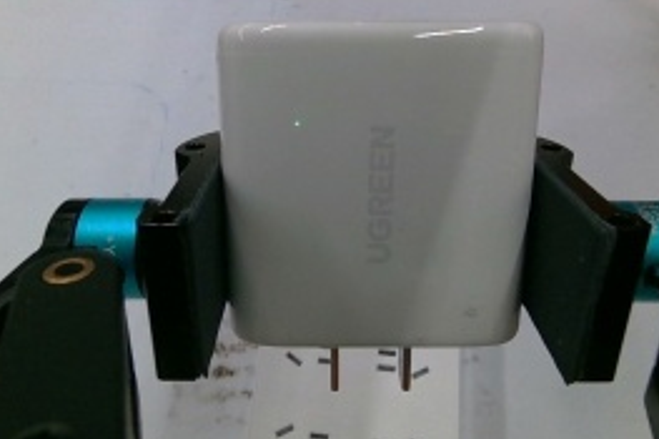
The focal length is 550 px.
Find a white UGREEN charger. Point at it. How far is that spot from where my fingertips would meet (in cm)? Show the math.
Where the fingertips would meet: at (364, 204), depth ≈ 11.4 cm
White UGREEN charger: at (379, 111), depth ≈ 8.5 cm
Ahead = object depth - fingertip depth = 8.5 - 11.4 = -2.9 cm
Right of the fingertips ≈ 0.0 cm
Down from the fingertips ≈ -1.6 cm
Straight-line distance = √(ahead² + right² + down²) = √((-2.9)² + 0.0² + (-1.6)²) = 3.3 cm
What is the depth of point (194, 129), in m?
0.33
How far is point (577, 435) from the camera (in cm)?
23.9
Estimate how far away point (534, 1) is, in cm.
34.8
